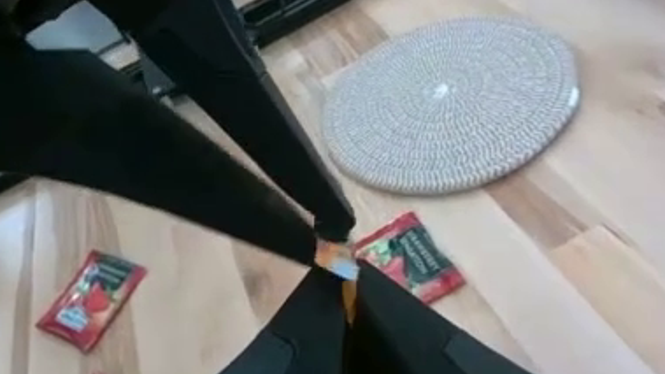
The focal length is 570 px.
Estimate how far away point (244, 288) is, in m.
0.399
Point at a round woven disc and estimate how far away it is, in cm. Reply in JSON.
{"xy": [451, 104], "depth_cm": 43.2}
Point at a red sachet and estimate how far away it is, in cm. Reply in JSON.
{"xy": [78, 318], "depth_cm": 43.6}
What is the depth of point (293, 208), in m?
0.110
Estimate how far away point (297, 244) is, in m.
0.110
